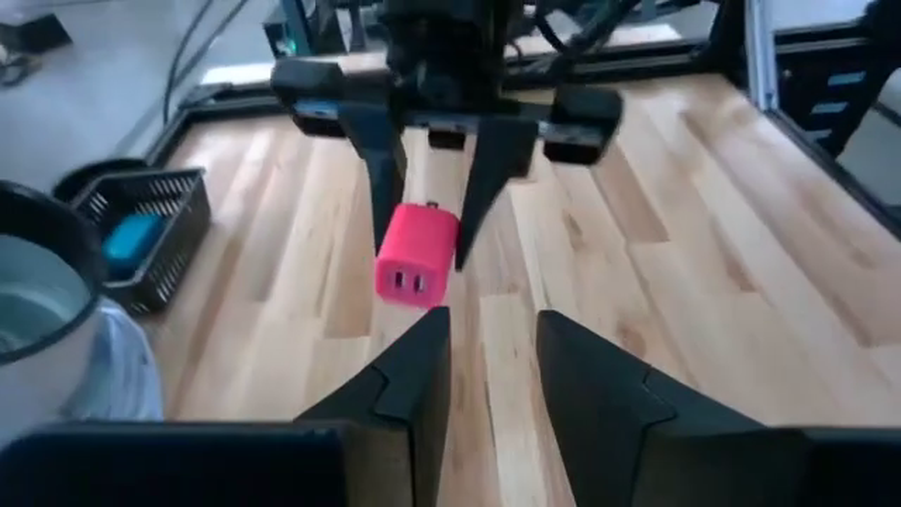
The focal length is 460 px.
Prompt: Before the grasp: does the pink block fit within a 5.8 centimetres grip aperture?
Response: yes

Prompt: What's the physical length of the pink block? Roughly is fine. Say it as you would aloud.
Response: five centimetres

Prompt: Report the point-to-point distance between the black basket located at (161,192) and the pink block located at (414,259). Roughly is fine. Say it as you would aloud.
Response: forty-one centimetres

